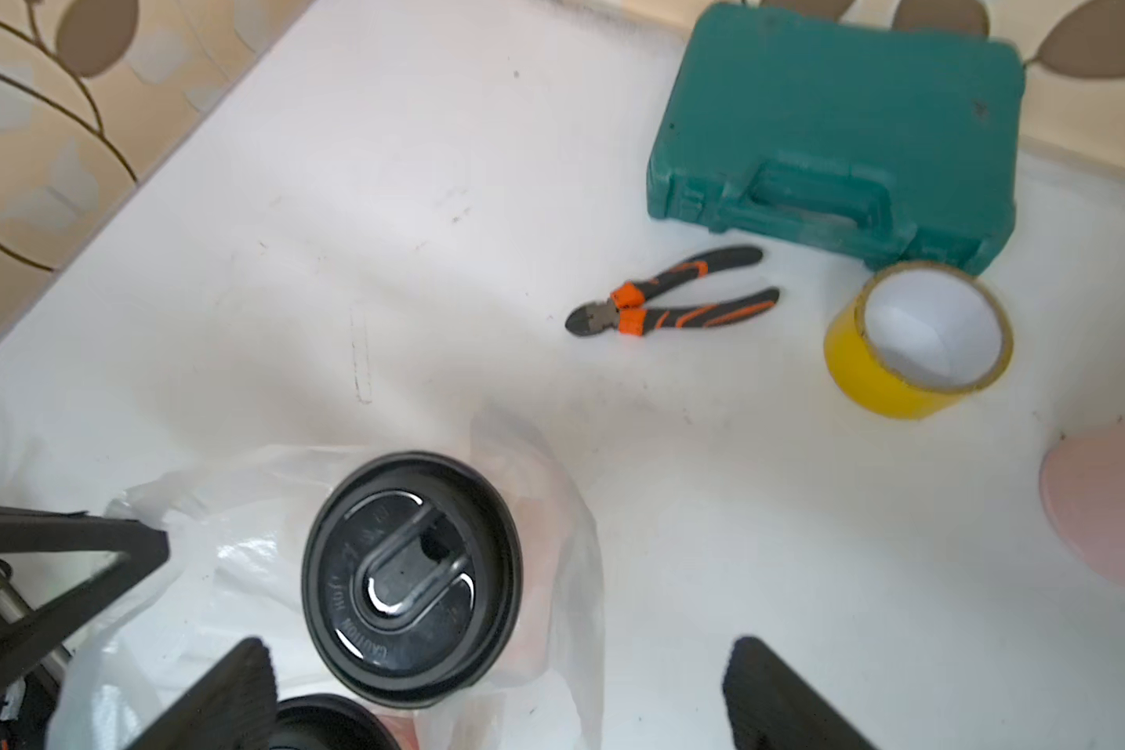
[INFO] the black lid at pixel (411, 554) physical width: 8.7 cm
